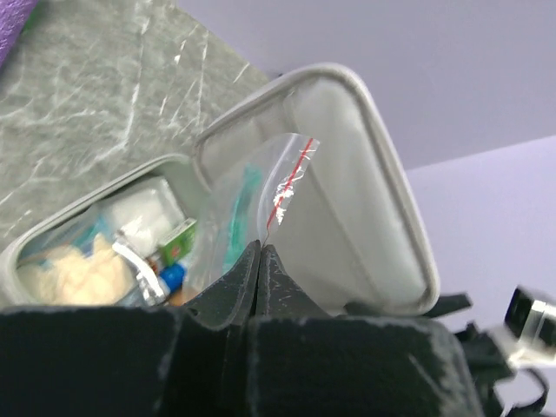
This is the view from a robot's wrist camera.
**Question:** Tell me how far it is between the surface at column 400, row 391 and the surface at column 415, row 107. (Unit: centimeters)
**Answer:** About 75 cm.

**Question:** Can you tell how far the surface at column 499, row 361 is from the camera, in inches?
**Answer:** About 10 in.

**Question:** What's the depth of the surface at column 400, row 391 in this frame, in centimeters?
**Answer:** About 3 cm.

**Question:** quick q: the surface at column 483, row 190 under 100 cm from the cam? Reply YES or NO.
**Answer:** YES.

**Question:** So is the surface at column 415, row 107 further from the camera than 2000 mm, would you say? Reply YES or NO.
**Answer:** NO.

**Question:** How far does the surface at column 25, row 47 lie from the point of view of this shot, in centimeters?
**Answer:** About 38 cm.

